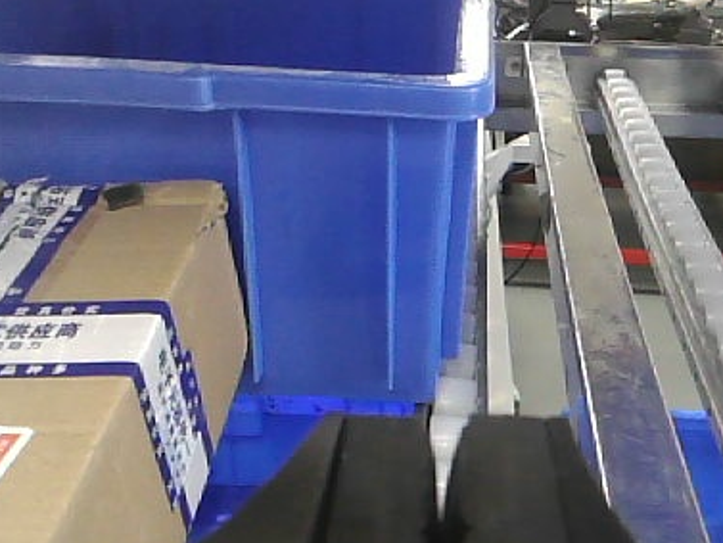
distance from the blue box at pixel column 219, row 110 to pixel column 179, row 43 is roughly 44 centimeters
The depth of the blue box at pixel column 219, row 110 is 39 centimeters.
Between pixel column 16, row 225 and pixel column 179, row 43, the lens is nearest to pixel column 16, row 225.
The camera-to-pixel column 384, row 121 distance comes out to 39 centimeters.
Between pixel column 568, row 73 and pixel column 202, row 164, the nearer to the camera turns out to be pixel column 202, row 164.
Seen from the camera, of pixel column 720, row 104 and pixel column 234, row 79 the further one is pixel column 720, row 104.
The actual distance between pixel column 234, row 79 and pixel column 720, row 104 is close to 82 centimeters.
